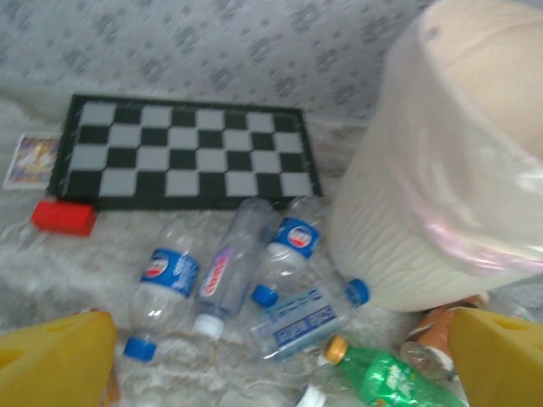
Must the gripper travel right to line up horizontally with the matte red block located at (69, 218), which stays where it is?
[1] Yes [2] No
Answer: 2
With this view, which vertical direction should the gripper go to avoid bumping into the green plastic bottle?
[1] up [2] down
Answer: 1
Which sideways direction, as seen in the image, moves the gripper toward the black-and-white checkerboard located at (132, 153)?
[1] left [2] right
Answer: 1
